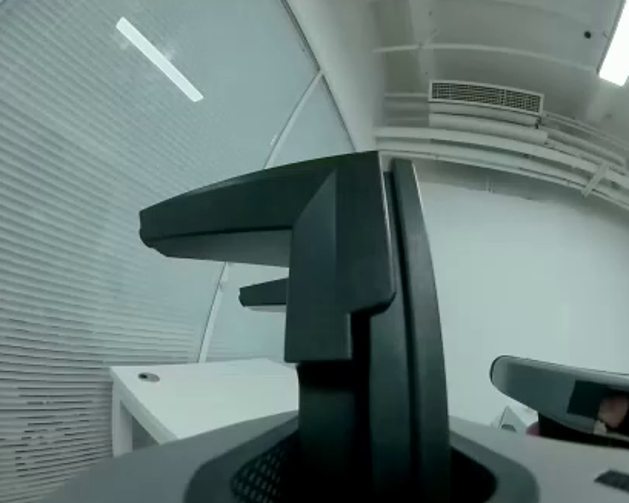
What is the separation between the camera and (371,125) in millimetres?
1942

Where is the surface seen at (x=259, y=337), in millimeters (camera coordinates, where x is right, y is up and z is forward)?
(-298, -434, 1152)

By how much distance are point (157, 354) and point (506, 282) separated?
2279mm

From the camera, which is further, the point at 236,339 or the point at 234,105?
the point at 236,339

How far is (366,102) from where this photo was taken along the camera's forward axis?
1784mm

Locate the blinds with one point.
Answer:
(6, 297)

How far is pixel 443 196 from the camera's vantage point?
206.4cm

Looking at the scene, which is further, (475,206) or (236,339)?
(475,206)

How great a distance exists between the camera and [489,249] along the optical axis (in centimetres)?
167.1

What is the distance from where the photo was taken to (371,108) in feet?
6.188

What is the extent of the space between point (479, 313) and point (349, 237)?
6.496ft

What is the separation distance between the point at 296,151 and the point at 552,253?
219.0 centimetres

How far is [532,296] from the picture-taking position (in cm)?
135.9

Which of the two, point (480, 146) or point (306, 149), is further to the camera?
point (480, 146)

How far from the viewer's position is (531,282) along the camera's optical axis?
4.619 feet

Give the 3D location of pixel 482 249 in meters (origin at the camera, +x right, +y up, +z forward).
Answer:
(1.429, 0.072, 1.701)

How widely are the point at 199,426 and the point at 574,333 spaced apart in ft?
8.090

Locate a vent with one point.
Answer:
[483,96]

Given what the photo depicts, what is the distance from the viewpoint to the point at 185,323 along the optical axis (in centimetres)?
80.2
